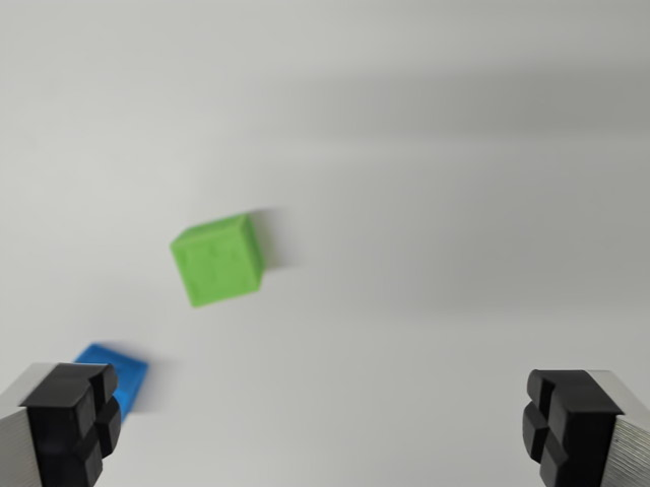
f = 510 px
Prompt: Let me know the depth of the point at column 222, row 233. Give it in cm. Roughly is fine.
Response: About 39 cm.

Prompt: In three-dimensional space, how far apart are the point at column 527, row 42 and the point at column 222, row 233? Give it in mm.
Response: 281 mm or so.

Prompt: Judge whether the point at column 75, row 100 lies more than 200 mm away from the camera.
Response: Yes.

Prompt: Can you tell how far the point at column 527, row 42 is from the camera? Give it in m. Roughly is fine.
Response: 0.41 m.

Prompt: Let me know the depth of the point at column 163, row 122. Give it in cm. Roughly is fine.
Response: Estimated at 41 cm.

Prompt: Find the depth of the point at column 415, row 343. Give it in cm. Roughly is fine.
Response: Somewhere near 47 cm.

